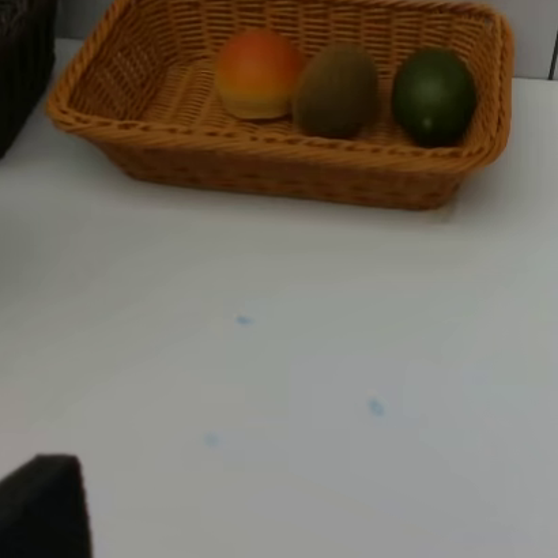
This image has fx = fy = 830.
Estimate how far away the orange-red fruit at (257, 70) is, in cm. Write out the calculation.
Actual span ~ 6.5 cm
Opposite edges: (243, 117), (270, 31)
Span in the image = sqrt((270 - 243)**2 + (117 - 31)**2) = 90 px
Distance = focal length * actual span / span in the image = 830 * 6.5 / 90 = 59.9 cm
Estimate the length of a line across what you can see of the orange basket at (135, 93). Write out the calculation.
Actual span ~ 29.6 cm
Opposite edges: (62, 75), (510, 111)
Span in the image = sqrt((510 - 62)**2 + (111 - 75)**2) = 449 px
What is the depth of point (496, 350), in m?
0.494
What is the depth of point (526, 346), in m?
0.497
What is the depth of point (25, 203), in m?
0.568
